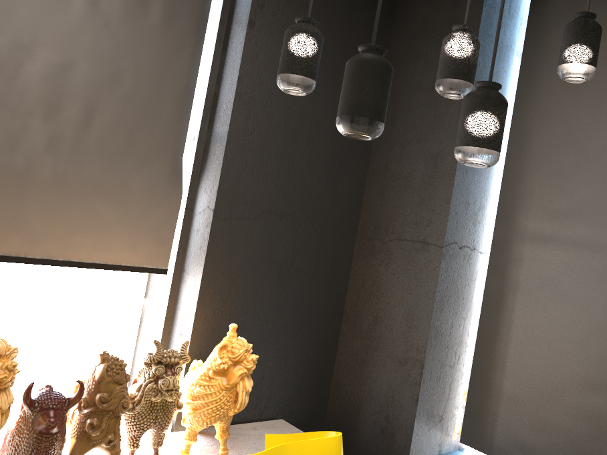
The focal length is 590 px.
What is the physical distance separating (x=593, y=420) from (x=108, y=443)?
235 cm

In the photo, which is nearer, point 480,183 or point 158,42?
point 158,42

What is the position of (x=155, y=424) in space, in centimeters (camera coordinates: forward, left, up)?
(265, 65, -86)

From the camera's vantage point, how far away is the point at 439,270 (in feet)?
11.0

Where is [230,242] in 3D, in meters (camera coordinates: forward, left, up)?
(3.23, 0.40, -0.08)

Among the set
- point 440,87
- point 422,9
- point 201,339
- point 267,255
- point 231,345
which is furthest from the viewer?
point 440,87

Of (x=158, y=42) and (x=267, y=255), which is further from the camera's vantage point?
(x=267, y=255)

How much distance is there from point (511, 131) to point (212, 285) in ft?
6.61

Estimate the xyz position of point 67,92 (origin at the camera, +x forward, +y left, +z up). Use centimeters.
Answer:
(279, 112, 64)

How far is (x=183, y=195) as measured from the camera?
10.8 ft

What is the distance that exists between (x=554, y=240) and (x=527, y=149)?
0.57m

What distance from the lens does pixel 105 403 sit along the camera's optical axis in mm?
2410

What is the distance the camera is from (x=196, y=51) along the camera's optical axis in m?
3.21

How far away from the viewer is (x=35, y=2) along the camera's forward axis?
2.64 meters

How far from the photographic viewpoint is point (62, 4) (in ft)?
8.92

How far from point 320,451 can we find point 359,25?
252cm

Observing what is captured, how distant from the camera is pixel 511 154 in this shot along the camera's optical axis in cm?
357

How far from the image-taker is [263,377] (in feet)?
11.5

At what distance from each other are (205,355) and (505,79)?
2.40m

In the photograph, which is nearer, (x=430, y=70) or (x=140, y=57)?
(x=140, y=57)

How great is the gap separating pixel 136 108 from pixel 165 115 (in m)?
0.17

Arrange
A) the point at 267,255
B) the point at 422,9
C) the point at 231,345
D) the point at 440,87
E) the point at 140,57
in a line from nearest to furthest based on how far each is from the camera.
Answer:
the point at 231,345 → the point at 140,57 → the point at 267,255 → the point at 422,9 → the point at 440,87

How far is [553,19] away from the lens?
3457mm
